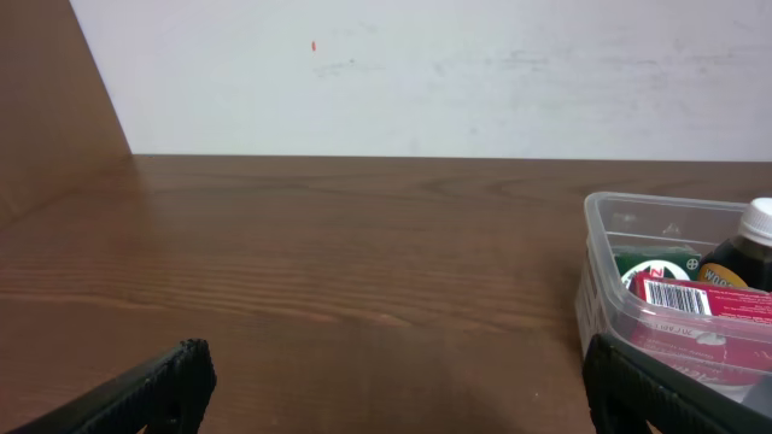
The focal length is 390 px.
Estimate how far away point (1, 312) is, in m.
0.360
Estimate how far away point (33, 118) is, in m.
0.532
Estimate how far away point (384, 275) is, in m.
0.381
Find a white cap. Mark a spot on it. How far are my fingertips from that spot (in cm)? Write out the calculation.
Where the fingertips would meet: pixel (385, 356), depth ~ 9.5 cm
White cap: pixel (754, 229), depth ~ 24.5 cm
Forward = object depth - fingertip depth = 24.5 - 9.5 = 15.0 cm
Right of the fingertips ~ 23.2 cm
Down from the fingertips ~ -2.6 cm
Distance = sqrt(forward**2 + right**2 + down**2) = sqrt(15.0**2 + 23.2**2 + (-2.6)**2) = 27.7 cm
